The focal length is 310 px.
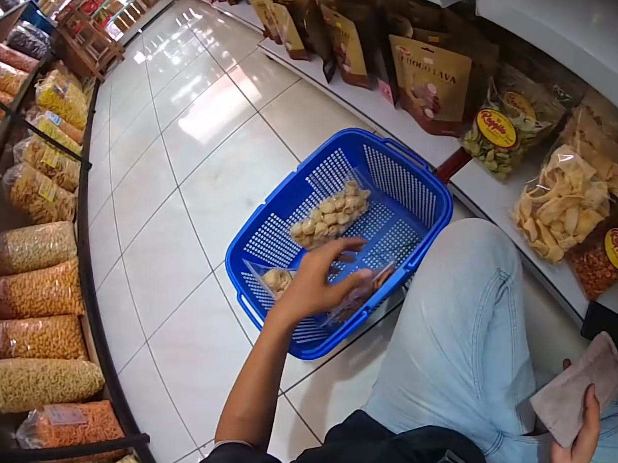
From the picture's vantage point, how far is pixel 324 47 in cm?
73.7

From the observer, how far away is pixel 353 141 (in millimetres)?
618

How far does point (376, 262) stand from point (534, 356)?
1.414 ft

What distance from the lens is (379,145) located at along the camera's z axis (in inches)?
21.73

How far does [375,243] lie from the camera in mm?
712

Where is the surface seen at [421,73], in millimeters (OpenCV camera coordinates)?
(210, -319, 522)

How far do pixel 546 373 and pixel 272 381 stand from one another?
1.844ft

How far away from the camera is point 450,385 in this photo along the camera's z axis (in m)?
0.386

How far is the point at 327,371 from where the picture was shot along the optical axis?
672mm

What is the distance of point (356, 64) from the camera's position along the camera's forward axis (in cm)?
68.2

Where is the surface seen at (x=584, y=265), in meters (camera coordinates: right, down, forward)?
(0.503, 0.065, 0.392)

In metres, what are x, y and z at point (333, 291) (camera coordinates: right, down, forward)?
(0.035, 0.089, 0.446)

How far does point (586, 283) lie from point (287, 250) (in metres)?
0.651

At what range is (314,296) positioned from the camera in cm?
43.7

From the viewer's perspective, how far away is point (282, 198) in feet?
2.043

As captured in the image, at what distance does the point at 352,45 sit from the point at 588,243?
26.49 inches

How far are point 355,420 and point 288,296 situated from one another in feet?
0.938
